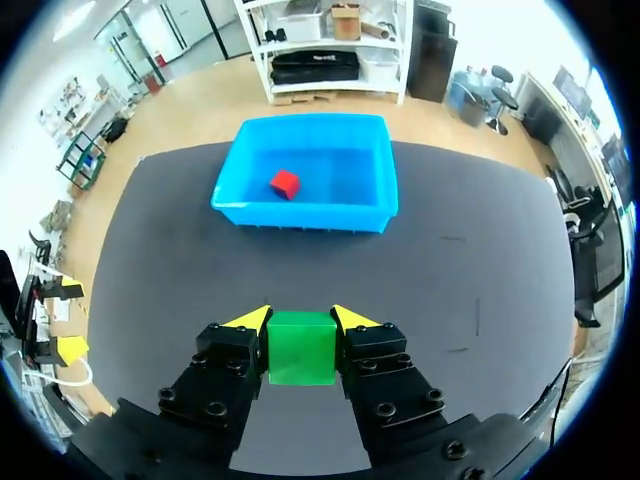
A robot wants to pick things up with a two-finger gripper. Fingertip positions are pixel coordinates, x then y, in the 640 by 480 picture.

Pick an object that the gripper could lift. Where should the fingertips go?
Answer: [[276, 204], [298, 174]]

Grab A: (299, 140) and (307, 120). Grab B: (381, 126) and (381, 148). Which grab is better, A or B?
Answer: A

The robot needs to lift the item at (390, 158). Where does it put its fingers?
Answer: [[368, 163], [399, 165]]

